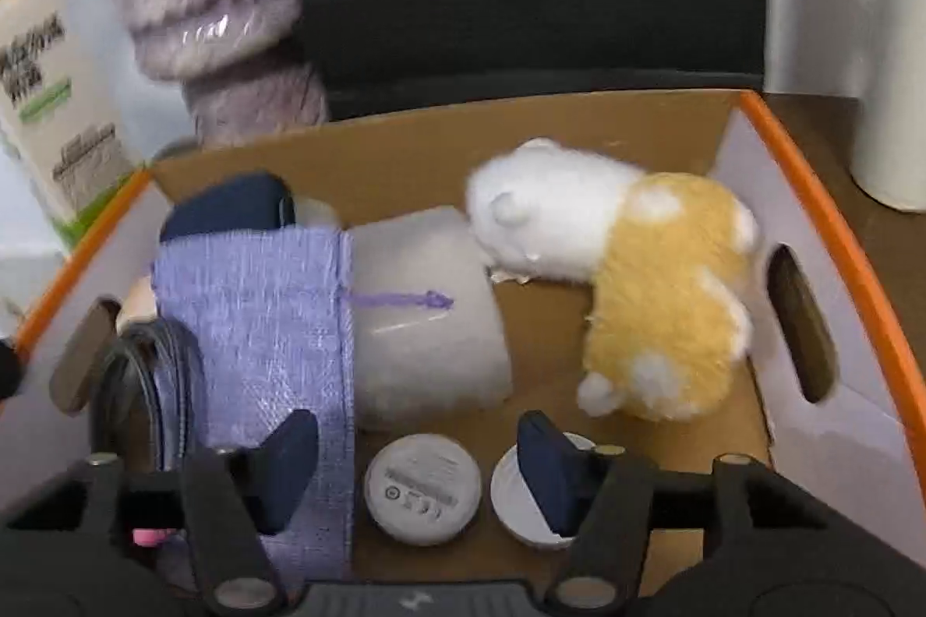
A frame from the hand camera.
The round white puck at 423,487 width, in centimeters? I'd put it at 4.2 centimeters.
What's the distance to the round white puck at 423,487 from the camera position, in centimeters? About 19.2 centimeters.
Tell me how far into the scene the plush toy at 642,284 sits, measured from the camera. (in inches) Roughly 8.2 inches from the viewpoint.
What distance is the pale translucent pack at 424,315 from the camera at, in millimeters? About 220 millimeters.
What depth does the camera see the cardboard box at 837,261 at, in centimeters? Somewhere near 17.4 centimeters.
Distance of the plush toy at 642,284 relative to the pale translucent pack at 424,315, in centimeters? I get 8.4 centimeters.
